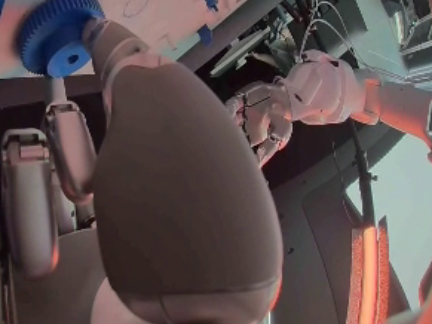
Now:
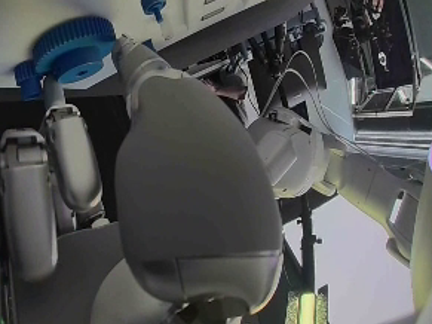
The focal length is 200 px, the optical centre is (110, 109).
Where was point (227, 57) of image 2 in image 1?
[267, 25]
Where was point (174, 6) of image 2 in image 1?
[221, 1]
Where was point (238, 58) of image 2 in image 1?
[277, 24]
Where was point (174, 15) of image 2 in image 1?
[221, 5]
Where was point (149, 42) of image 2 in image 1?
[204, 27]
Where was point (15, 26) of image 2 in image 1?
[149, 28]
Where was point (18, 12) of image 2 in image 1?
[153, 21]
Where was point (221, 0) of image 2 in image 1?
out of view
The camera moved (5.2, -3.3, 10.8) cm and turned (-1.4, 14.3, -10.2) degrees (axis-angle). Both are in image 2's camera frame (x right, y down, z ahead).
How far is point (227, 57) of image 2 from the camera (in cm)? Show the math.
Match in image 1: (267, 25)
Lens distortion: too large to triangulate
Depth by eye ≈ 138.1 cm
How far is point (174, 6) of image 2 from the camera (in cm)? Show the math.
Match in image 1: (221, 1)
Lens distortion: too large to triangulate
Depth by eye ≈ 14.9 cm
